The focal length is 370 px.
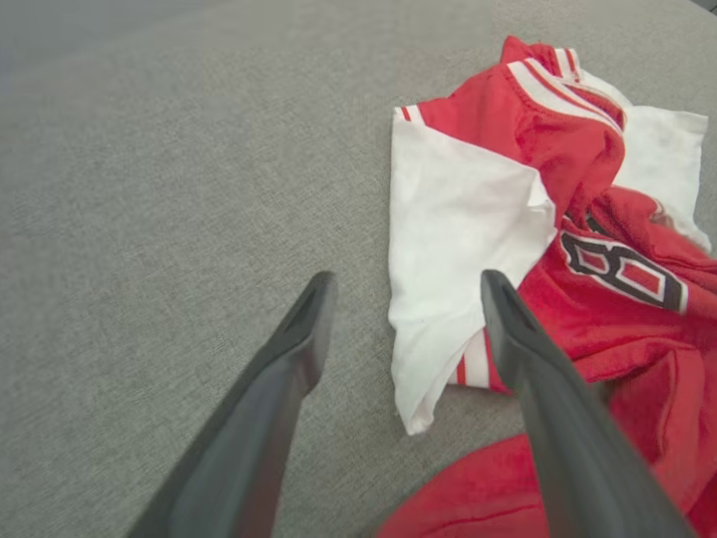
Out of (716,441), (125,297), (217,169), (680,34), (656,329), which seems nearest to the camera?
(716,441)

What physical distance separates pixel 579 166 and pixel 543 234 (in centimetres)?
3.9

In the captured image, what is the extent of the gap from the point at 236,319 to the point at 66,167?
13.4 cm

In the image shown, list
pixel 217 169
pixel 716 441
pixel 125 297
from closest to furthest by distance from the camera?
1. pixel 716 441
2. pixel 125 297
3. pixel 217 169

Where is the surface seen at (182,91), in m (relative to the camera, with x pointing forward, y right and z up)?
(0.235, -0.111, 0.113)

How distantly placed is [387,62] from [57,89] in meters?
0.217

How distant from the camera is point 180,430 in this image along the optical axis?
14.9 cm

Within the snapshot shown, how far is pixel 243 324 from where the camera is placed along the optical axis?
0.166 meters

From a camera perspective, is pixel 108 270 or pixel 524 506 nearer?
pixel 524 506

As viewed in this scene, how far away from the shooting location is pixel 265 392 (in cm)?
7.0

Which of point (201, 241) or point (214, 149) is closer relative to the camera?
point (201, 241)

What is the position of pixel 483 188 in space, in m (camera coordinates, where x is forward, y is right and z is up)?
(0.171, 0.061, 0.039)

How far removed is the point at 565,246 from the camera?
0.171m

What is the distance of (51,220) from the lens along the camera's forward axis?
0.620 ft

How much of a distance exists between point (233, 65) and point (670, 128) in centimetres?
30.9

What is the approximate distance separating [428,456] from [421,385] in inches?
1.37

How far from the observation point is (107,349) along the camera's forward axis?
0.528 feet

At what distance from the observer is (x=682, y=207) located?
205mm

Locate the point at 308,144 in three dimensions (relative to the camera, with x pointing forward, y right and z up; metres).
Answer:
(0.213, -0.029, 0.073)

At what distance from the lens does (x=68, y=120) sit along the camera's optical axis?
0.735 feet

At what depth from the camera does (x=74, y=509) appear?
13.8 centimetres

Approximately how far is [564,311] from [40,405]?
22.5 centimetres
